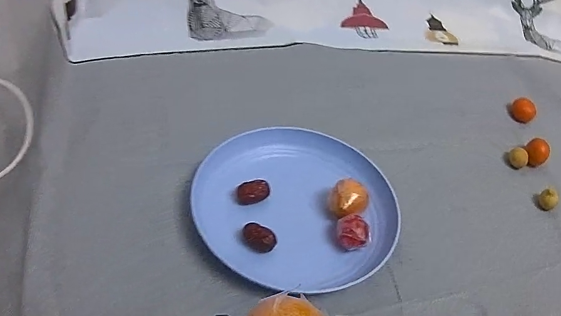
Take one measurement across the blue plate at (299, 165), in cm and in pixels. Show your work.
True size ≈ 19.9 cm
Opposite edges: (190, 199), (400, 221)
Size in pixels = √((400 − 190)² + (221 − 199)²) = 211 px
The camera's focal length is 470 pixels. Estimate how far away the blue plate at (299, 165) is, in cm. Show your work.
Distance from the camera = focal length × true size ÷ size in pixels = 470 × 19.9 ÷ 211 = 44.3 cm
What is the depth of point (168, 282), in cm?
38.9
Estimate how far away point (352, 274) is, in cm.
40.9
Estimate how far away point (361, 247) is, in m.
0.42
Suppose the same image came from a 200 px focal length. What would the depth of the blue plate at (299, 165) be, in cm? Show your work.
Distance from the camera = focal length × true size ÷ size in pixels = 200 × 19.9 ÷ 211 = 18.9 cm
